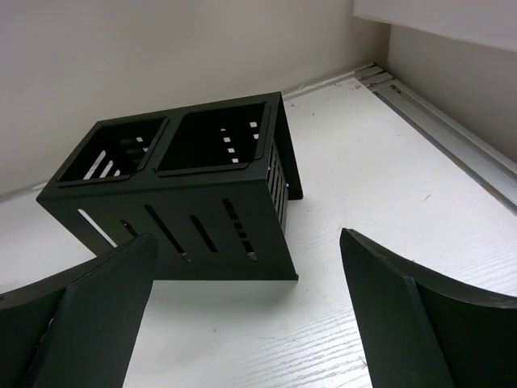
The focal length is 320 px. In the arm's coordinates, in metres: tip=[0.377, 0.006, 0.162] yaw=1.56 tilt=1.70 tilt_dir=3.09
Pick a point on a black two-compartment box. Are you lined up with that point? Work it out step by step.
Black two-compartment box: pixel (202, 177)
Spot straight below the gripper: (303, 357)
Error right in the picture ≈ -0.039 m
Error up in the picture ≈ 0.074 m
Picture right, in the arm's axes = (cos(yaw), sin(yaw)) = (cos(1.56), sin(1.56)) = (0.011, 1.000)
Picture up, in the arm's axes = (-sin(yaw), cos(yaw)) = (-1.000, 0.011)
Move = error right · picture right + error up · picture up = -0.039 · (0.011, 1.000) + 0.074 · (-1.000, 0.011) = (-0.074, -0.038) m
Target = tip + move = (0.377, 0.006) + (-0.074, -0.038) = (0.303, -0.032) m
Length of the move = √((-0.074)² + (-0.038)²) = 0.083 m
Lined up (within 0.02 m)? 0.083 ≥ 0.02, so no
